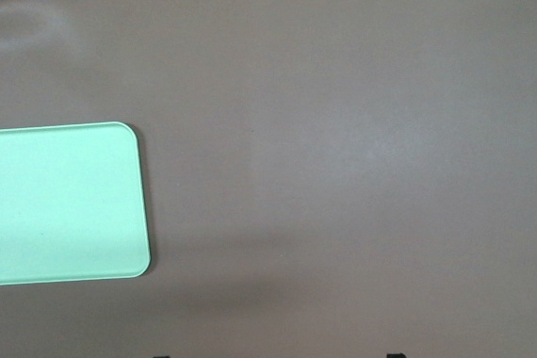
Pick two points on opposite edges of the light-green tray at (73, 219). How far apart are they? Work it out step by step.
True span ≈ 26.6 cm
Opposite edges: (66, 126), (75, 279)
Apparent span = √((75 - 66)² + (279 - 126)²) = 153 px
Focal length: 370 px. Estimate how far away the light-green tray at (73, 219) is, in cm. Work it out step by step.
Distance = focal length · true span / apparent span = 370 · 26.6 / 153 = 64.3 cm
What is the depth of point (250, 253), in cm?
63.8
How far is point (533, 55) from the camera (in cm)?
58.7
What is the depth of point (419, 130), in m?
0.606
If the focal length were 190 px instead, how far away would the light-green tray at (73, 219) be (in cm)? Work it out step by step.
Distance = focal length · true span / apparent span = 190 · 26.6 / 153 = 33.0 cm
